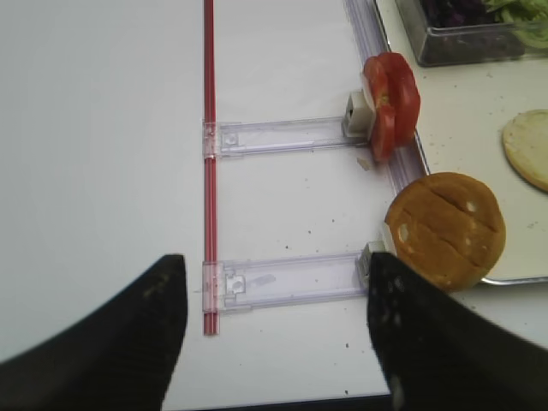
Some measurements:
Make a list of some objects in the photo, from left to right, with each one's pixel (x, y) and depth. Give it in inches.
red strip: [211, 319]; 12.3 in
red tomato slice: [373, 70]; 14.0 in
red tomato slice: [383, 136]; 13.0 in
red tomato slice: [404, 96]; 13.0 in
clear plastic container: [431, 46]; 16.1 in
pale round bun: [449, 228]; 11.4 in
white tray: [465, 109]; 15.9 in
pale round bun: [525, 138]; 14.7 in

